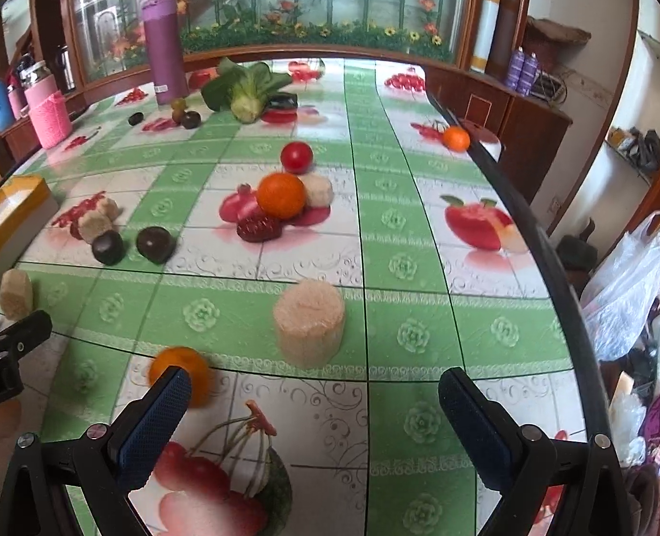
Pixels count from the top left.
the spot at (422, 57) rearward offset from the spot at (100, 110): 54.7 centimeters.
the spot at (483, 384) distance to camera: 14.4 centimeters.
farther from viewpoint the spot at (531, 255) vs the spot at (396, 493): The spot at (531, 255).
the spot at (362, 389) camera distance: 14.0 centimeters.
depth to the spot at (309, 357): 13.9 centimeters.
spatial distance the spot at (309, 357) to the spot at (483, 384): 10.1 centimeters.
